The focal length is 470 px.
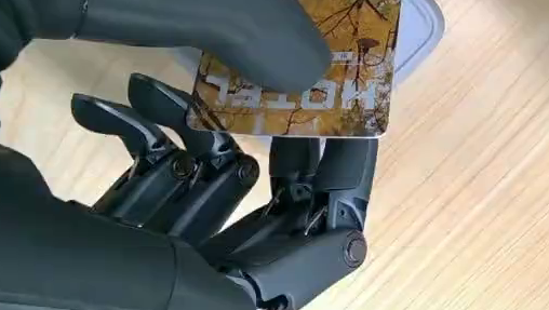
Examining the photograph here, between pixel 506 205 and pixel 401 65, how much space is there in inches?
4.73

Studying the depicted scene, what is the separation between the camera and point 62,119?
205mm

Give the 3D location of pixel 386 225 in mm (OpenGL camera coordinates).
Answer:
(59, -37, -243)

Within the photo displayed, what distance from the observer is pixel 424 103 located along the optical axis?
0.22m

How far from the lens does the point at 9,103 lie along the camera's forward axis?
7.81 inches

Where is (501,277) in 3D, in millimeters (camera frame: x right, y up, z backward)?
(138, -74, -271)

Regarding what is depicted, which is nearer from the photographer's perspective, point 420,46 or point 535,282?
point 420,46

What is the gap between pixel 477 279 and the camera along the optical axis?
268 millimetres

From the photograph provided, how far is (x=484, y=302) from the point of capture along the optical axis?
0.28m

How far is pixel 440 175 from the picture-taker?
235 millimetres

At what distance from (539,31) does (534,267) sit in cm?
14.5

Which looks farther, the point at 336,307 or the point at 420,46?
the point at 336,307

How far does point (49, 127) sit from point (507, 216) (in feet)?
0.77

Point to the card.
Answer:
(327, 3)

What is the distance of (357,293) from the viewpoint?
0.26 m

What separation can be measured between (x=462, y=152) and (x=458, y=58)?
0.162 ft

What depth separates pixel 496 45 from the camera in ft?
0.70
